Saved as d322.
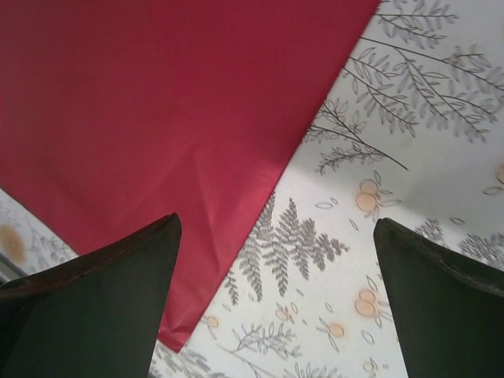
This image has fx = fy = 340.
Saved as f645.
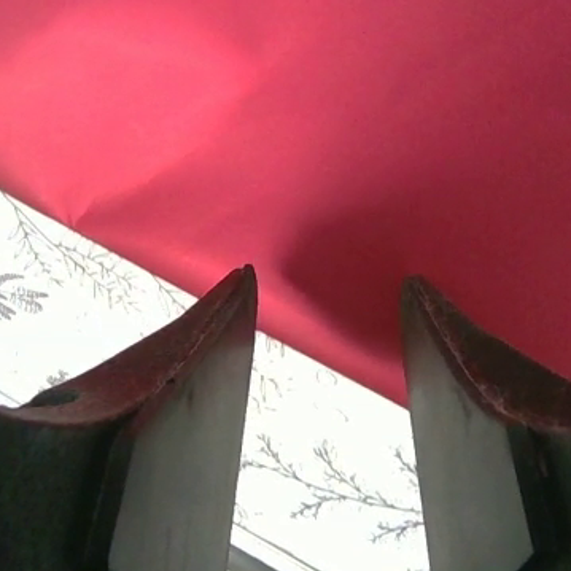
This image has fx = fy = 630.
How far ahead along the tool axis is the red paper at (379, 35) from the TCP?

4.7 centimeters

